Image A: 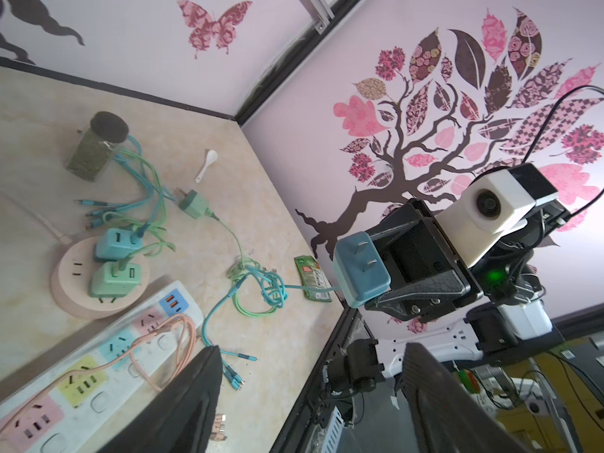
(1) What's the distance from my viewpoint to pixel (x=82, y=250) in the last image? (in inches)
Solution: 13.4
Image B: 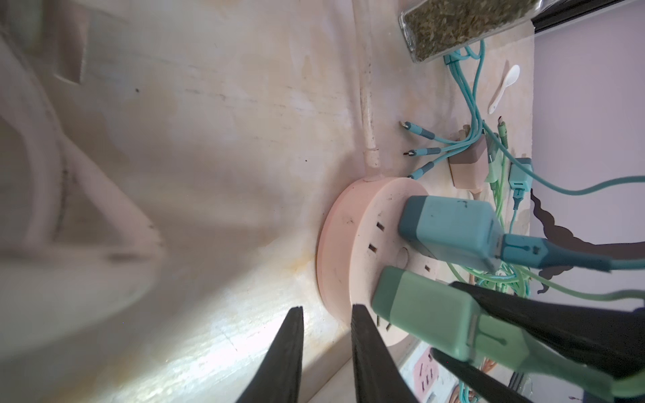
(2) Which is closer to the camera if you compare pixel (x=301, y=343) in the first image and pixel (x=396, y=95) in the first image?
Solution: pixel (x=301, y=343) in the first image
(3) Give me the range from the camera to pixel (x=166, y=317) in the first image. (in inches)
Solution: 15.0
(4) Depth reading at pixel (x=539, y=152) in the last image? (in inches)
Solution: 22.4
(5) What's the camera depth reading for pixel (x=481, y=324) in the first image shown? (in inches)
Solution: 18.9
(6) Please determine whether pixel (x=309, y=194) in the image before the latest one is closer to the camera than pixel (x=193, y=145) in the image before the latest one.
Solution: no
